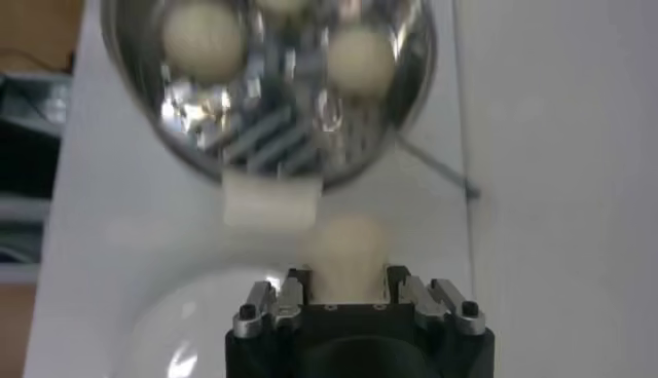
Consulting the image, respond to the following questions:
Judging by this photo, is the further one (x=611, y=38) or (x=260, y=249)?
(x=611, y=38)

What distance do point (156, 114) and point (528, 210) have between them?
22.07 inches

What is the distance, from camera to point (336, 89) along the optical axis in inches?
14.99

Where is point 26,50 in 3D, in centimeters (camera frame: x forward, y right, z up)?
(117.4, -106.7, 50.5)

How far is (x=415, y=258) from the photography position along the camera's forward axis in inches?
20.20

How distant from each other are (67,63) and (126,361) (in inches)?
48.94

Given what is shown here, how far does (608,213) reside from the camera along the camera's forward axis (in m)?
0.585

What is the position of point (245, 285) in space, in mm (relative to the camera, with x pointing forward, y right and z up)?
(453, -116, -120)

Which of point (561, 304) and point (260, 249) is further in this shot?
point (561, 304)

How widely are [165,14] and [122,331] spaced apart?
378 millimetres

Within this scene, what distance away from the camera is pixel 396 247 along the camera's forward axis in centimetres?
51.1

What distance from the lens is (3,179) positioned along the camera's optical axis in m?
0.768

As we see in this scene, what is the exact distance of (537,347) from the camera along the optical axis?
0.518m

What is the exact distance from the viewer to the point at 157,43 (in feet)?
1.124

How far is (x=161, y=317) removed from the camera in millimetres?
421

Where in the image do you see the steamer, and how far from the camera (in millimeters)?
(196,155), 329 millimeters

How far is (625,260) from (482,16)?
49.3cm
